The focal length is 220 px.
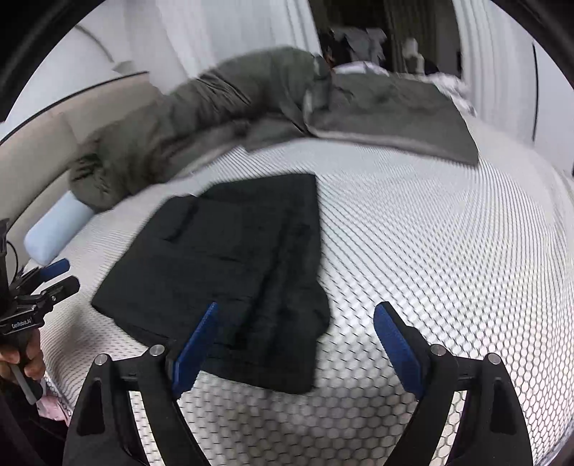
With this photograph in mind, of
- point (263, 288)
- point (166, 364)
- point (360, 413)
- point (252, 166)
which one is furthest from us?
point (252, 166)

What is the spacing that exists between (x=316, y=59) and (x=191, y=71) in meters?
1.138

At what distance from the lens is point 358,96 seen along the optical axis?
0.572 metres

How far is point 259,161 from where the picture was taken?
18.77 inches

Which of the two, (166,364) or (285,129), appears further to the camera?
(285,129)

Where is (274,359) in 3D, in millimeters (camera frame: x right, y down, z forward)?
(-10, 81, 137)

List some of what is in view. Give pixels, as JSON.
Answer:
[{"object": "pale blue pillow", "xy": [57, 229]}]

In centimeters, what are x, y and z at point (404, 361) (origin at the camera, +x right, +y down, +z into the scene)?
(4.4, 4.6, 6.6)

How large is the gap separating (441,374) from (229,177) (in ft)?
1.608

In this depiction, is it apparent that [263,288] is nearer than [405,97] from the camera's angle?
Yes

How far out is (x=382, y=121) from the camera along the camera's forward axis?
1.453 feet

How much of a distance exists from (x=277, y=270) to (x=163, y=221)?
0.699 ft

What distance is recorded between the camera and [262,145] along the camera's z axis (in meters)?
0.565

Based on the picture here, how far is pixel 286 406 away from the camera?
117 millimetres

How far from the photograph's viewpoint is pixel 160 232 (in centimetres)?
26.5

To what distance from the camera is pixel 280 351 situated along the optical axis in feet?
0.460

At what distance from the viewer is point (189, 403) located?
12.4cm

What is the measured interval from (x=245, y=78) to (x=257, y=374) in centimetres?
73.7
